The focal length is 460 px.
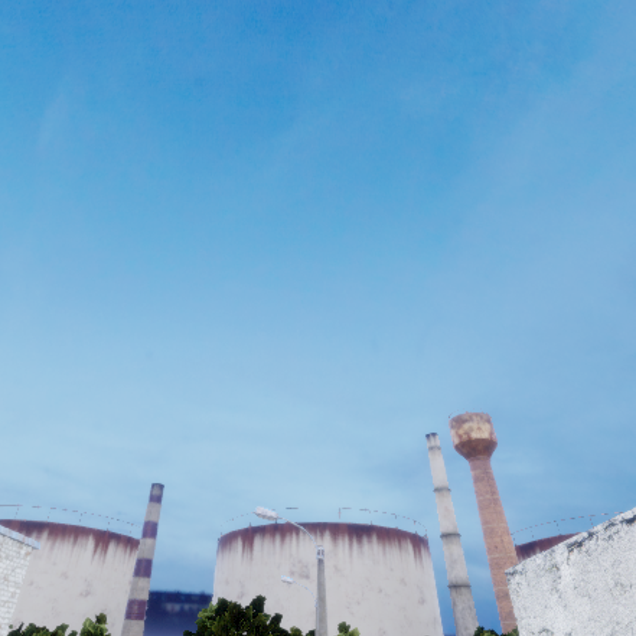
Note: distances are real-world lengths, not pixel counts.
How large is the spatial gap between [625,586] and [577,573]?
5.39ft

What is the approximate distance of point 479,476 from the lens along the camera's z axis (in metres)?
81.8

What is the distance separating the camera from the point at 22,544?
87.0 feet

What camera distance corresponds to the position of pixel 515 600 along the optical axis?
13.7 m

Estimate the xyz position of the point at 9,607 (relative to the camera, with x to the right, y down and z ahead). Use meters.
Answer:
(-18.21, 17.02, 25.20)

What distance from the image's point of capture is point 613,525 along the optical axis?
9.42 metres

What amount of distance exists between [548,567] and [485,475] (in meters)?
76.1

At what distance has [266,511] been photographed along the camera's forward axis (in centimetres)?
1713

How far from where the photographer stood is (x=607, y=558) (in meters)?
9.61

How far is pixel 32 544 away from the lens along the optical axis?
27.1 metres

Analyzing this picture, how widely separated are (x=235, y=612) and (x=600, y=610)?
1514 inches

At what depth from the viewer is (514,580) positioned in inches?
543

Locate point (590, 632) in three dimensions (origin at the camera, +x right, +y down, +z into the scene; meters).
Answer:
(5.56, 6.58, 10.21)

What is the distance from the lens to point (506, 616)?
2746 inches

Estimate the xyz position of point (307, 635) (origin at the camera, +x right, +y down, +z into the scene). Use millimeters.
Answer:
(-1449, 31898, 46176)
